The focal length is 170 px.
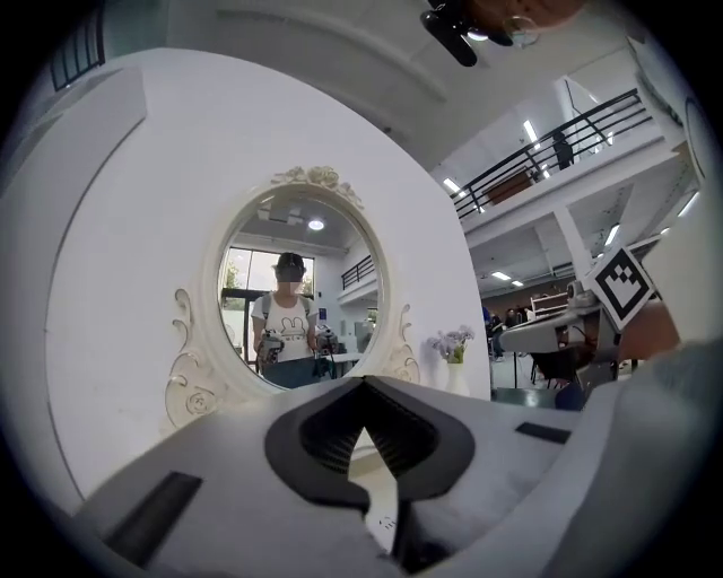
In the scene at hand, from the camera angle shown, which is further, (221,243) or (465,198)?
(465,198)

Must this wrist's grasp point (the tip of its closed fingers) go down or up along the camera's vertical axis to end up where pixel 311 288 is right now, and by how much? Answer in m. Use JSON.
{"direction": "up", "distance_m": 0.052}

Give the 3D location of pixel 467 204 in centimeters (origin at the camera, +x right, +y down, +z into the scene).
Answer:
(217.8, -176.1, 306.0)

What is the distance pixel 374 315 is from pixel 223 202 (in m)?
0.535

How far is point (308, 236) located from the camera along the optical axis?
491 mm

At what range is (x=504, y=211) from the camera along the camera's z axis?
2.292 metres

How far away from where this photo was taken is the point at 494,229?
2.538m

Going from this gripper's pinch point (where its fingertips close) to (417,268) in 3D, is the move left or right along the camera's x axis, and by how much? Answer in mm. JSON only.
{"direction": "right", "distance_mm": 210}

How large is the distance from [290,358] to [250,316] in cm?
13.9

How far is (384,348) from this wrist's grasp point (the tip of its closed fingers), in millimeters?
384

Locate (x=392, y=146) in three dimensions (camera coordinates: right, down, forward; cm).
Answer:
(19.5, -97.0, 95.4)

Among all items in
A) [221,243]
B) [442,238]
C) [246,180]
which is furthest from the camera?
[442,238]

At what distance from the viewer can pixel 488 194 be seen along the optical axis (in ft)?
9.315

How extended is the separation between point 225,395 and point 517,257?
17.695 feet

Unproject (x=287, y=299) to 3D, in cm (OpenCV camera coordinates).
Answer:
(-19.6, 3.0, 41.4)

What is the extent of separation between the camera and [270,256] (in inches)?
16.33

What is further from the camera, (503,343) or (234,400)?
(234,400)

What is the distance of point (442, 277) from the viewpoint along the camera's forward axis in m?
0.768

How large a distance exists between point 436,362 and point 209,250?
0.794m

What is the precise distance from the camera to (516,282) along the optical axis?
480.7 cm

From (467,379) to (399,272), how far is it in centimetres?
62.0

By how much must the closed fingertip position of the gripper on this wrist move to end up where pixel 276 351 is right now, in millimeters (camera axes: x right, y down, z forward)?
(-216, 98, 255)

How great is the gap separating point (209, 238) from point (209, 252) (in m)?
0.035

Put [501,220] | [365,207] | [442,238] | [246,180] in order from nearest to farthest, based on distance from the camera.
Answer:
[246,180] < [365,207] < [442,238] < [501,220]

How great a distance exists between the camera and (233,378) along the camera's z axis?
267mm

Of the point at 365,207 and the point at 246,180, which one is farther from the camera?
the point at 365,207

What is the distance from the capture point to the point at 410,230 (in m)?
0.720
